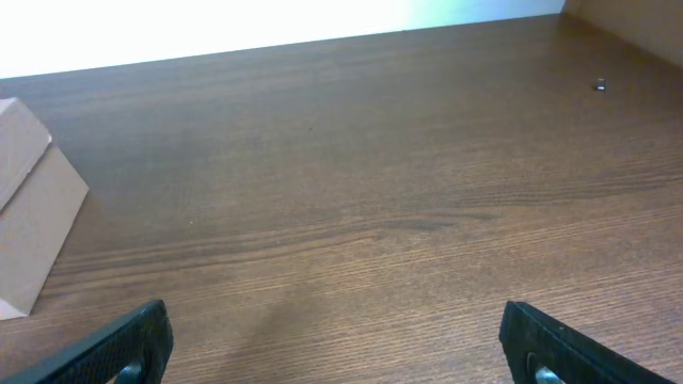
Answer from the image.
**Question:** What's the horizontal offset of the cardboard container at (44, 188) from the tool tip in this view? No need to be exact.
**Answer:** left by 24cm

**Question:** How much more forward travel do the fingers need to be level with the cardboard container at (44, 188)? No need to be exact.
**Answer:** about 18cm

